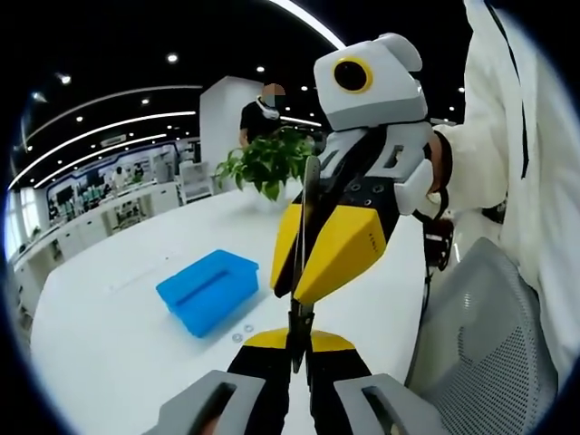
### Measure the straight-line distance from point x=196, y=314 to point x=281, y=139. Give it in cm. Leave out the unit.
64.7

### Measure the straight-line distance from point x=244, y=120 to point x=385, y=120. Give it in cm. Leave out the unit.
163.2

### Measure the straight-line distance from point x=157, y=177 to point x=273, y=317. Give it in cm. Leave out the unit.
326.3

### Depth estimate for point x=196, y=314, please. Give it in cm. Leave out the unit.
22.5

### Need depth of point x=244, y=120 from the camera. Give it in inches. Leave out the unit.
53.5

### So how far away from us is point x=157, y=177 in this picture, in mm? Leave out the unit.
2360

